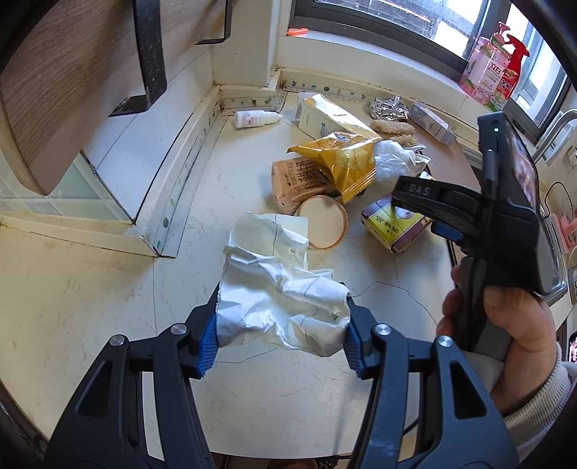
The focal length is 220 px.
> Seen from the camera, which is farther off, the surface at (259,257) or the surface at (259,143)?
surface at (259,143)
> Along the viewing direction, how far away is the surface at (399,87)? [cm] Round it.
40
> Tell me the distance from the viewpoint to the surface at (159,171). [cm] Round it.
22
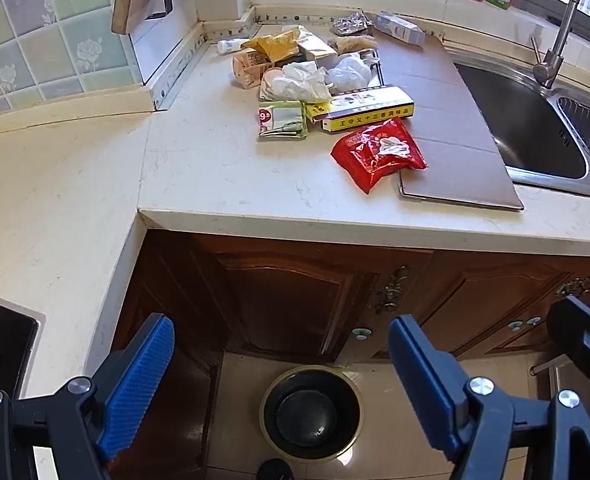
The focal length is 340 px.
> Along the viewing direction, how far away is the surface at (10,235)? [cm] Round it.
38
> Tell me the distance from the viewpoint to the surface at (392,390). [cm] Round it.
109
